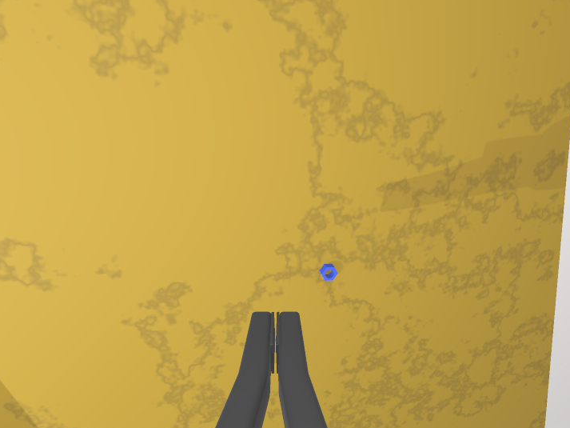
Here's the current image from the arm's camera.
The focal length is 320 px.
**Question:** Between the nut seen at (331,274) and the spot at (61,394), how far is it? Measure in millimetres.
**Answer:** 183

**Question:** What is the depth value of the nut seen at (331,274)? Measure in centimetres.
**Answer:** 21.0

